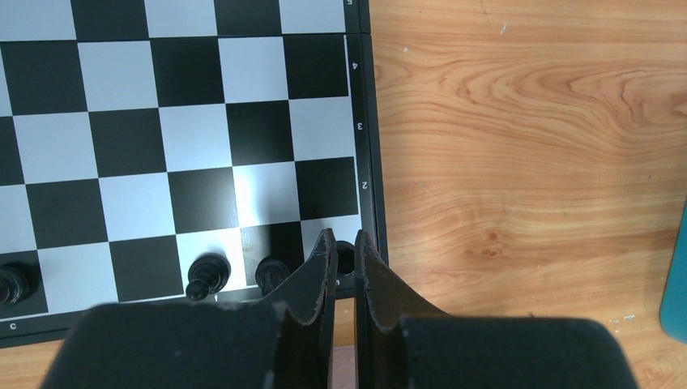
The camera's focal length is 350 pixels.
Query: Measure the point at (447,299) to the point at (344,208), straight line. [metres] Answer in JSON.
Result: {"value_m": 0.09}
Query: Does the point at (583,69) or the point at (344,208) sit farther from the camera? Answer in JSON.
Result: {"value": "point at (583,69)"}
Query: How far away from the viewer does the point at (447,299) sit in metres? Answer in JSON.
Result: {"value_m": 0.22}
